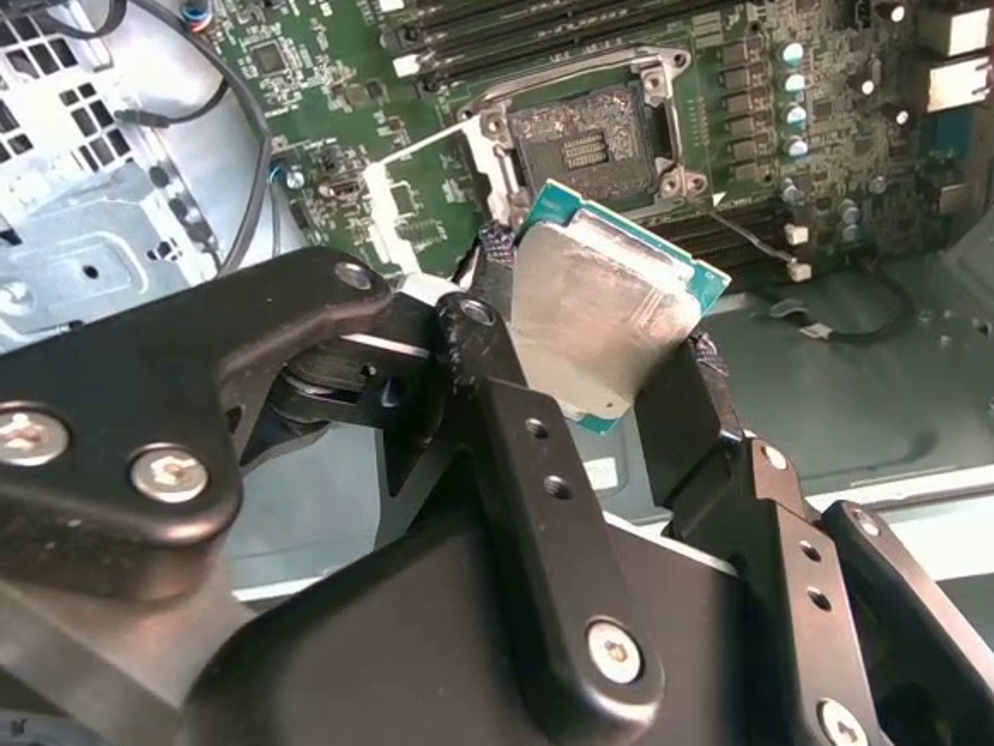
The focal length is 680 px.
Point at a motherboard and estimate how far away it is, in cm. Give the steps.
Position in the image: (736, 98)
Endpoints: (269, 119), (969, 119)
Span in the image = 969 - 269 = 700 px
Actual span ≈ 30.4 cm
Depth = focal length × actual span / span in the image = 680 × 30.4 / 700 = 29.5 cm
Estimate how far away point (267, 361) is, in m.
0.08
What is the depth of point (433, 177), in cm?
31.6
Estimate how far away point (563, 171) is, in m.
0.31
